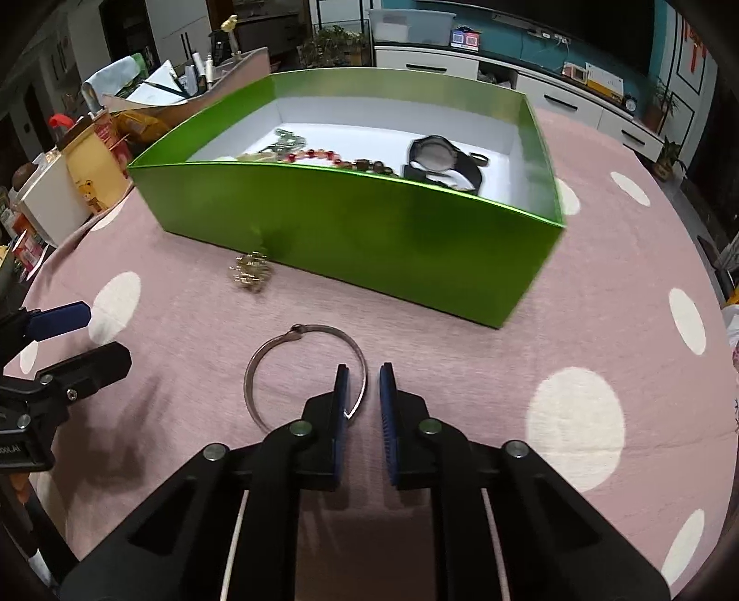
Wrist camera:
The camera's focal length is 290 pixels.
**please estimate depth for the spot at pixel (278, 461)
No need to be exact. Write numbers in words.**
Six centimetres.

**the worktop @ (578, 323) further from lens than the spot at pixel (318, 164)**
No.

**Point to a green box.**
(370, 231)

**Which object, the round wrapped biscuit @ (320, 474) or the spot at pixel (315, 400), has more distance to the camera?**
Not in view.

